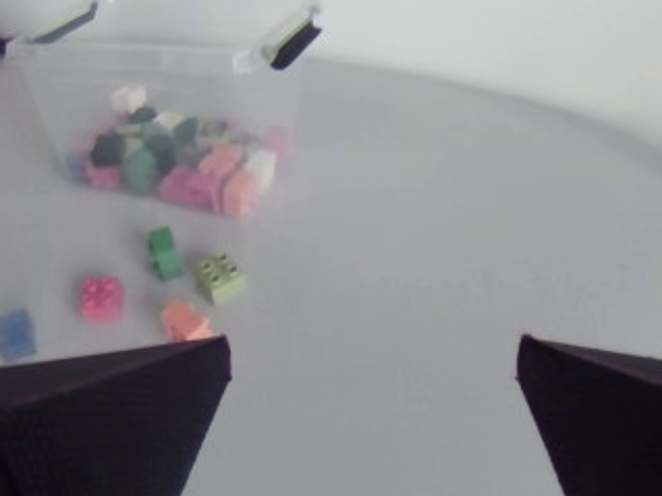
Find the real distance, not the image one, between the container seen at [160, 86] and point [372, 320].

248 mm

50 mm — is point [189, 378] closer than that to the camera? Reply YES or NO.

NO

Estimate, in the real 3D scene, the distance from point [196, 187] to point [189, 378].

365 mm

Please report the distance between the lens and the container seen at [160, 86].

339 mm

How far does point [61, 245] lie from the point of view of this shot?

412 mm

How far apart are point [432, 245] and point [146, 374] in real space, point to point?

376 mm

